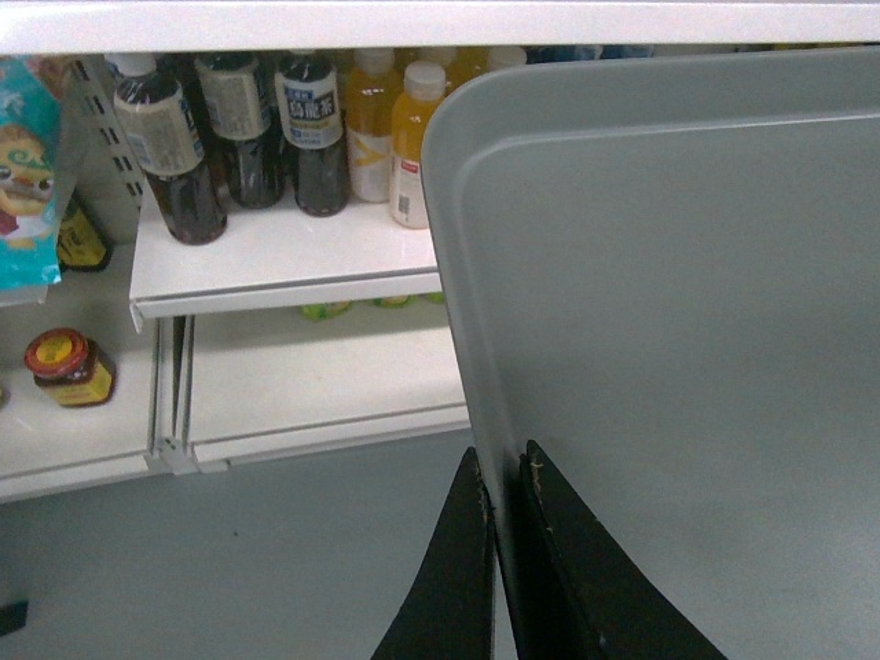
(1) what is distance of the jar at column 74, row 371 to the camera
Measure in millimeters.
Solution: 716 mm.
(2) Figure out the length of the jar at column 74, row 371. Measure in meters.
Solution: 0.116 m.
